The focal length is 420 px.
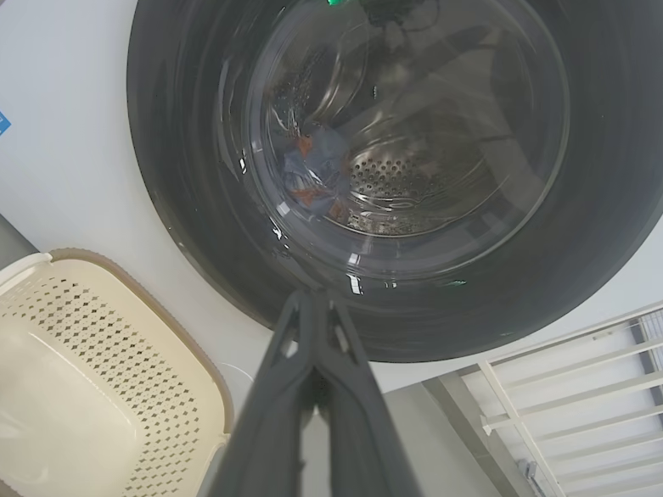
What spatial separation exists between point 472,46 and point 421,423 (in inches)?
53.59

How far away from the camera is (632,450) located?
1.79 metres

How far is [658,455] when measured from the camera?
1781 mm

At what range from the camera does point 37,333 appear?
48.6 cm

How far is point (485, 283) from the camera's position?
1.423ft

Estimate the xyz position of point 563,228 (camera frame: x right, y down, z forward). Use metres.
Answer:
(0.222, -0.019, 0.393)

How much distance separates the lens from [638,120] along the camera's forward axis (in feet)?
1.08

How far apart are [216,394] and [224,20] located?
41.5 cm

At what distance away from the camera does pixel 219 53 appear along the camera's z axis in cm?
35.2

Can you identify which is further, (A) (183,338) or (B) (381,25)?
(A) (183,338)

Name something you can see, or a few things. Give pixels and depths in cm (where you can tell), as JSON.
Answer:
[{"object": "white rack", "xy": [597, 404], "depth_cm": 169.4}, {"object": "clothes", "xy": [308, 171]}]

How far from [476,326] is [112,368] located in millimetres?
452

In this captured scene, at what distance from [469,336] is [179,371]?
35.3cm

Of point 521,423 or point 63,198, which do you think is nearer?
point 63,198

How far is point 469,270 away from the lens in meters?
0.44

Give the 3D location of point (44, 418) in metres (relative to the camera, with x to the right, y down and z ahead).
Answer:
(-0.326, 0.194, 0.453)

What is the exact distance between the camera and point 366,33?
0.37 meters

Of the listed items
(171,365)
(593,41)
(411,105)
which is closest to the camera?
(593,41)
